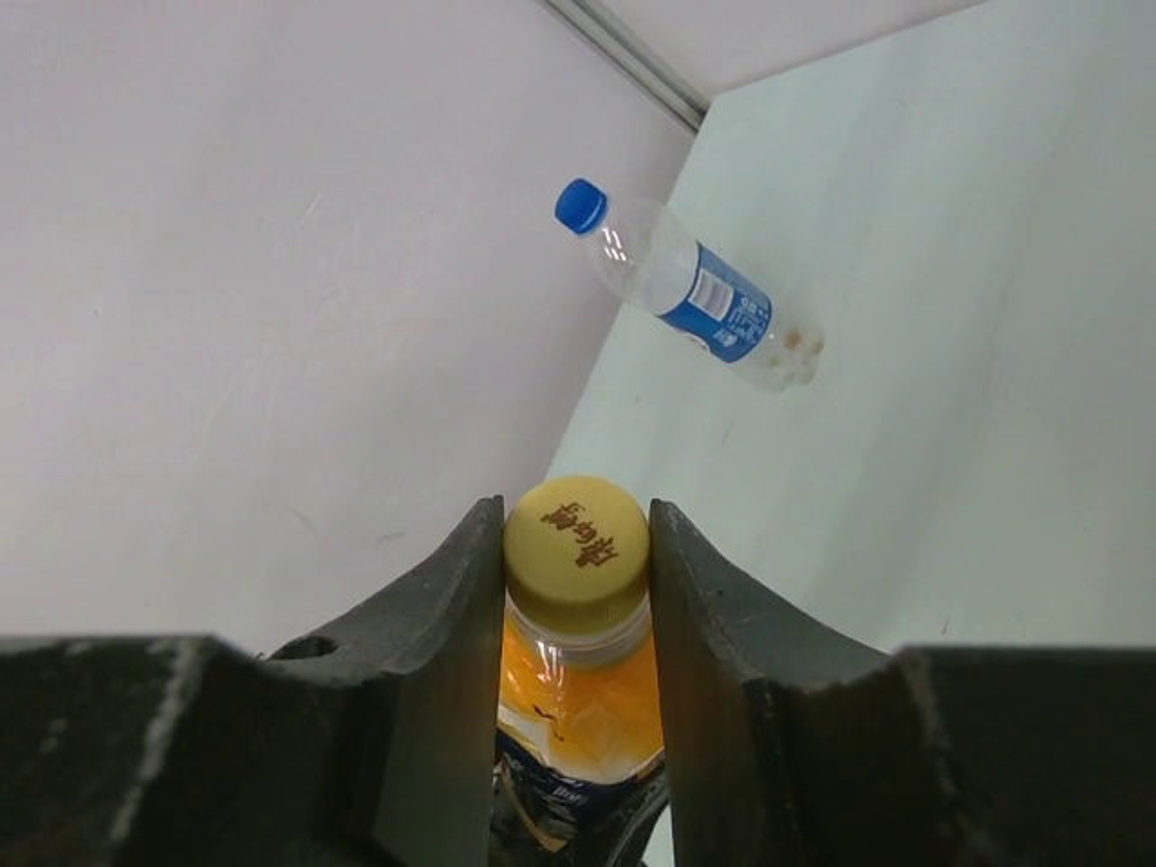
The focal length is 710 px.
Would the bottle seen at (643, 253) have a smaller row number than the yellow-orange cap seen at (575, 546) in an image array where row 0 is the top?
[a] yes
[b] no
-> a
If you slide a sheet of paper down over the printed photo from its top edge, which of the bottle seen at (643, 253) or the yellow-orange cap seen at (575, 546) gets hidden first?
[a] the yellow-orange cap
[b] the bottle
-> b
Leaving out the nearer of the bottle seen at (643, 253) and the yellow-orange cap seen at (575, 546) to the camera, is the bottle seen at (643, 253) the one left?
[a] no
[b] yes
-> b
